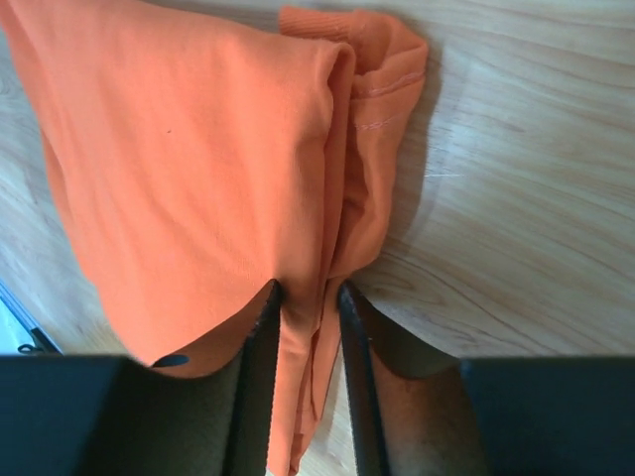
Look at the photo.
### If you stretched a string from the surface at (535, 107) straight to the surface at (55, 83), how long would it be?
approx. 20 cm

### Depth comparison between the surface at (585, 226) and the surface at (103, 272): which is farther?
the surface at (103, 272)

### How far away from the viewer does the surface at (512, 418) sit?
approx. 3 cm

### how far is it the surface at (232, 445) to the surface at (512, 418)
approx. 5 cm

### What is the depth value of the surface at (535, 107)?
approx. 9 cm

